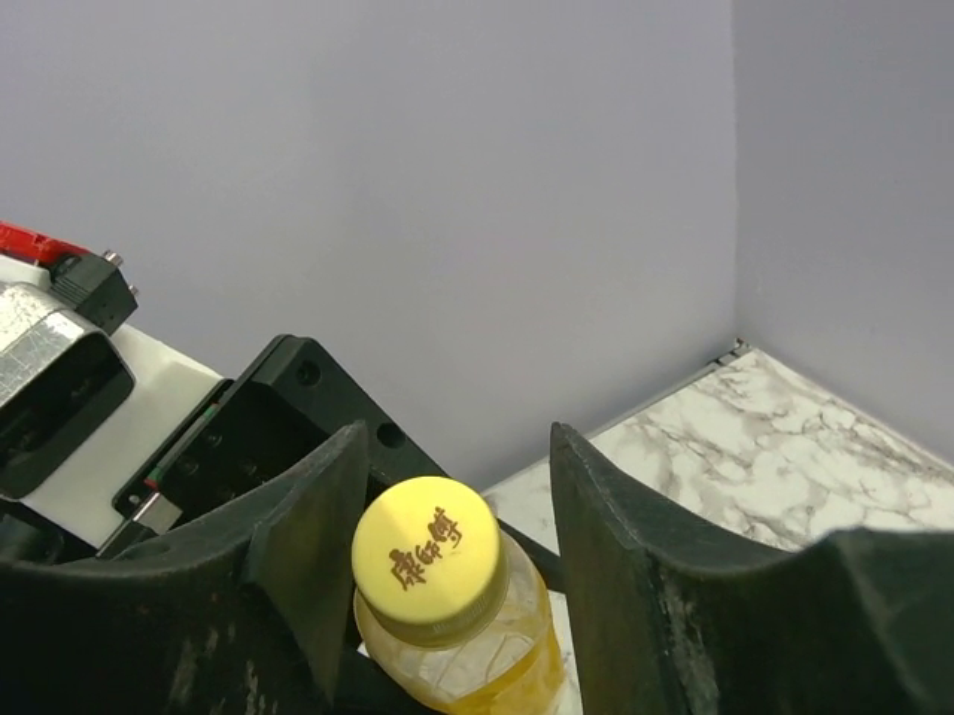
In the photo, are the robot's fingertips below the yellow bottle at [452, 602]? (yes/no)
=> No
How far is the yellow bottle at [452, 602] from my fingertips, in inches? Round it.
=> roughly 2 in
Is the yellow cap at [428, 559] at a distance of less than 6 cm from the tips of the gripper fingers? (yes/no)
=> Yes
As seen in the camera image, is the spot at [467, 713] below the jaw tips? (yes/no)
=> Yes
